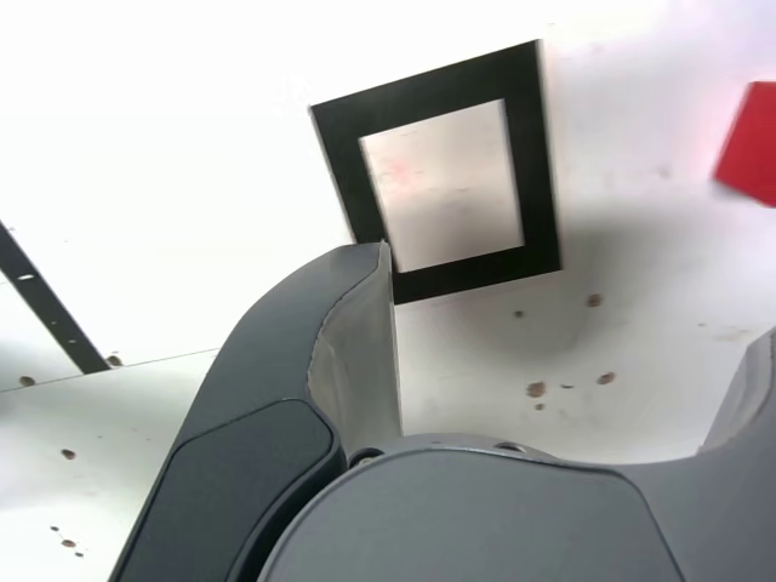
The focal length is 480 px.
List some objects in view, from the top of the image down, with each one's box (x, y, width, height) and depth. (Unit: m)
1. black square frame: [312, 41, 249, 263]; 0.192 m
2. red block: [714, 82, 62, 125]; 0.194 m

